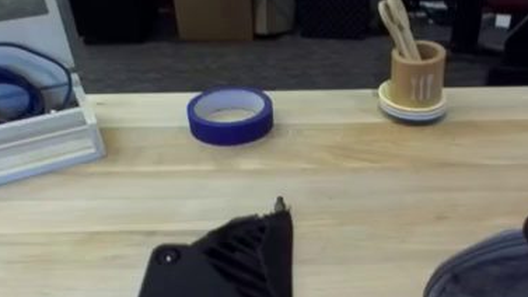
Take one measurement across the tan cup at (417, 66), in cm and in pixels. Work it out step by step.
Physical size ~ 7.8 cm
Opposite edges: (414, 106), (420, 40)
Size in the image = sqrt((420 - 414)**2 + (106 - 40)**2) = 66 px
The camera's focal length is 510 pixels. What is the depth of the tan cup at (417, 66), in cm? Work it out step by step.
Distance from the camera = focal length * physical size / size in the image = 510 * 7.8 / 66 = 60.3 cm
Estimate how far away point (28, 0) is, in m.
0.53
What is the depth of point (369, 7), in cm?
313.5
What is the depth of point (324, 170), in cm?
51.6
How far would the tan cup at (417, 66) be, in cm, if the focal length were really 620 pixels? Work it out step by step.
Distance from the camera = focal length * physical size / size in the image = 620 * 7.8 / 66 = 73.3 cm
